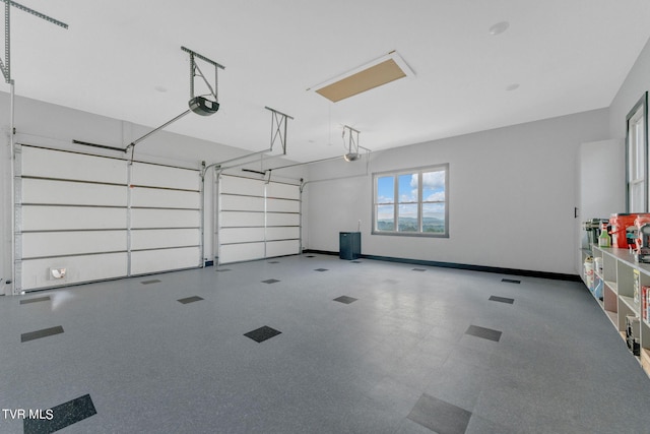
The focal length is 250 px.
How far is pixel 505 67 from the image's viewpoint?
120 inches

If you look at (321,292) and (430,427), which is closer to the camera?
(430,427)

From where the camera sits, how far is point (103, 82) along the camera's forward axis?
11.2 ft

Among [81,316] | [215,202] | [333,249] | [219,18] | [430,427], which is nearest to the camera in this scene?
[430,427]

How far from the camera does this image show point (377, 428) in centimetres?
129

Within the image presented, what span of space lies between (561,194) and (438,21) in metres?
4.07

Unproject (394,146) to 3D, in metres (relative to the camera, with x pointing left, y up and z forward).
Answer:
(-1.80, 1.81, 6.59)

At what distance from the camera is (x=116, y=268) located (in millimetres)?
4715

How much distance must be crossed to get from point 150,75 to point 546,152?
647cm

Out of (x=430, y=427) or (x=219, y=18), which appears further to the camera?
(x=219, y=18)

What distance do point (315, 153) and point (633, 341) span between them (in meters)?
6.44

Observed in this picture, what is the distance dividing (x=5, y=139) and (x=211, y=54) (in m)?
3.65

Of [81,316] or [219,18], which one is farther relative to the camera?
[81,316]

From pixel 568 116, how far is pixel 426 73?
3274 mm

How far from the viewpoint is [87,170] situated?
14.5 feet

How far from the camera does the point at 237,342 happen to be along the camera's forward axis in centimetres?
224

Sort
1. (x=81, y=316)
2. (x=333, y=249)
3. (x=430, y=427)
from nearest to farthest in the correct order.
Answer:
(x=430, y=427) → (x=81, y=316) → (x=333, y=249)

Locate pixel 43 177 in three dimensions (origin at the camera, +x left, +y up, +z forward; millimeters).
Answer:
(4471, 628, 4039)

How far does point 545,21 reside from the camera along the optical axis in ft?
7.63

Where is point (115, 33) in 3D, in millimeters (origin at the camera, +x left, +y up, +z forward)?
(2055, 1801, 2494)

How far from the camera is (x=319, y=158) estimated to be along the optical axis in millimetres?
7648

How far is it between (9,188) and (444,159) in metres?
7.76

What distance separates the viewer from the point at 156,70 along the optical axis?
10.3ft
